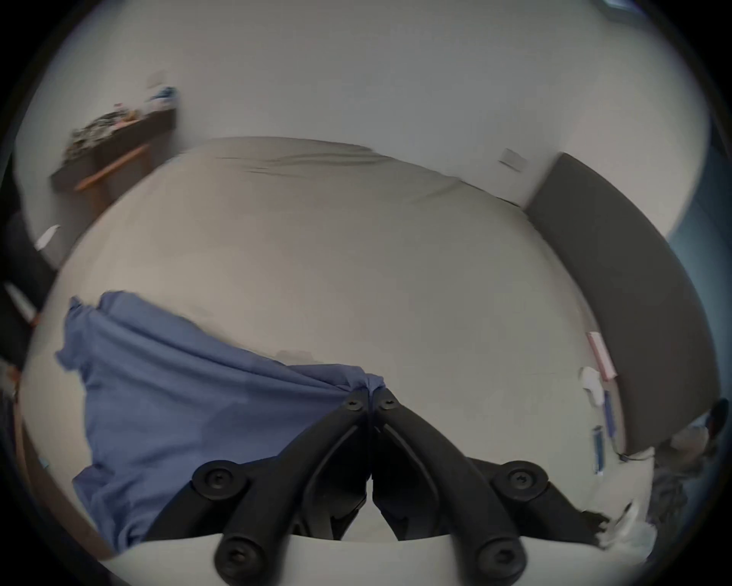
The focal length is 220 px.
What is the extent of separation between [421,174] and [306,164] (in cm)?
53.4

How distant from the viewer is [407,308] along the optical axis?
39.6cm

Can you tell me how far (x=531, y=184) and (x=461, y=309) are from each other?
1.275 metres

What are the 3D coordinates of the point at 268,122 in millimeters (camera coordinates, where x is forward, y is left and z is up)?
(824, 511, 897)

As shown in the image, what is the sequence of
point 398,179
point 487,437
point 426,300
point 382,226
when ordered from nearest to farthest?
point 487,437
point 426,300
point 382,226
point 398,179

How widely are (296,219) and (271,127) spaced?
85.3 cm

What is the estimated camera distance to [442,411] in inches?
11.35

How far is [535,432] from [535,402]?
6.6cm

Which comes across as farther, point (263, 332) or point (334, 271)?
point (334, 271)

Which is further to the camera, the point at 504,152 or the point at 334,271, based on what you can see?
the point at 504,152

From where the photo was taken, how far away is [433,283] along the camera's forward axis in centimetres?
45.5

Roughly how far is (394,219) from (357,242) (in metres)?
0.172

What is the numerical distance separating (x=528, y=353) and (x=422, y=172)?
3.031 feet

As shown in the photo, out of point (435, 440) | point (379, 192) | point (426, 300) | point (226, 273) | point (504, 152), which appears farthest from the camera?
point (504, 152)

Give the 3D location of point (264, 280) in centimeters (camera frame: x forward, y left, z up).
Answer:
(35.8, 18.1, 2.4)

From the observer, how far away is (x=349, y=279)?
40.5cm

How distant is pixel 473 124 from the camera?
2.666 ft

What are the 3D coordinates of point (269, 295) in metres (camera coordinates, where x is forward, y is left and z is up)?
(0.342, 0.163, -0.003)

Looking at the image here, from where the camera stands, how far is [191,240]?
0.372m

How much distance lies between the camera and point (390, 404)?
8.7 centimetres

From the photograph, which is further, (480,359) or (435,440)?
(480,359)

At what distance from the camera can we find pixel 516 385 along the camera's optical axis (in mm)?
341

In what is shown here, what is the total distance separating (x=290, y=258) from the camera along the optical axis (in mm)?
404
